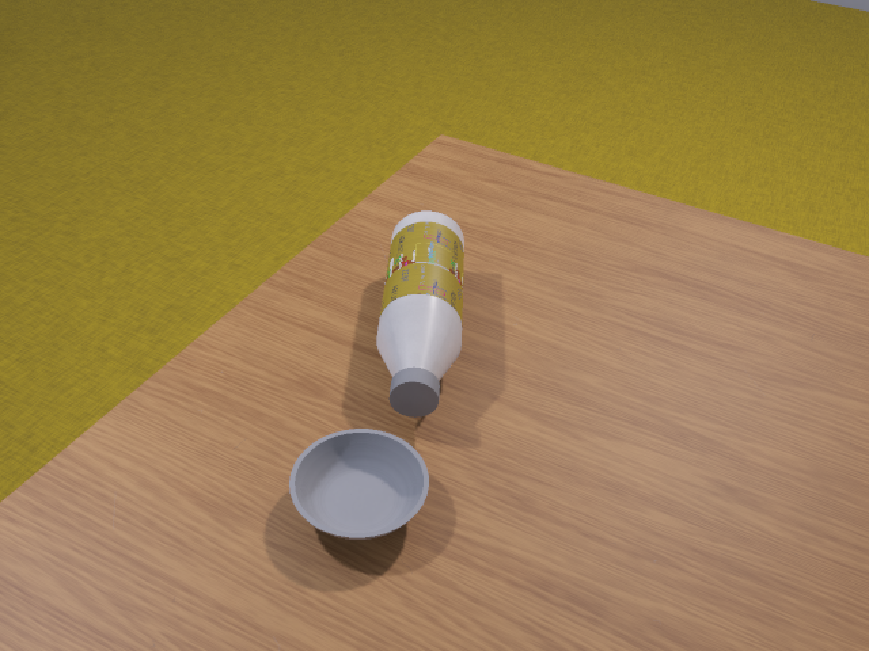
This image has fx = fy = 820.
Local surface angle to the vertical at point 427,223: 87 deg
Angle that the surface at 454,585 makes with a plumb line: 90 deg
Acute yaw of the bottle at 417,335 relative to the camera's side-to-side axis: 88 deg
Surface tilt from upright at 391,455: 36 deg
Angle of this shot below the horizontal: 39 deg
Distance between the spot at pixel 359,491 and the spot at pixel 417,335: 4 inches
